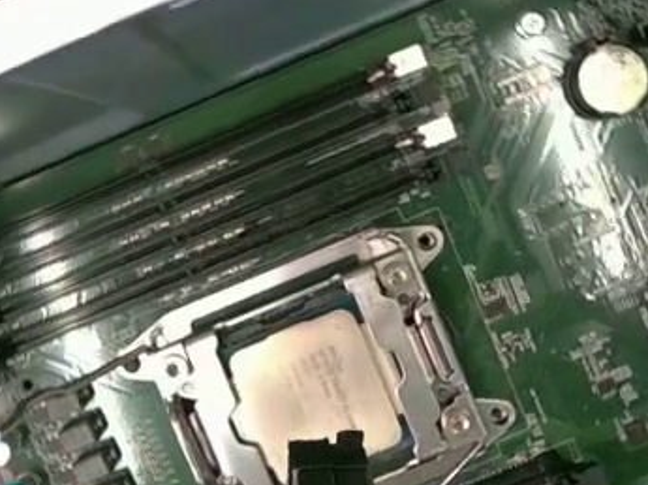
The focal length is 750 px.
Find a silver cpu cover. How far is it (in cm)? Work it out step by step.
Location: (329, 343)
Edges: (182, 443), (447, 337)
Size in the image = √((447 − 182)² + (443 − 337)²) = 285 px
Physical size ≈ 8.2 cm
Depth = focal length × physical size ÷ size in the image = 750 × 8.2 ÷ 285 = 21.6 cm
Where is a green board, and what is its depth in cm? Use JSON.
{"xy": [566, 211], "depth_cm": 21.8}
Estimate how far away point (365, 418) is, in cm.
21.2
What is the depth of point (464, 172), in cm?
21.8
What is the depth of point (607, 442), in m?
0.219
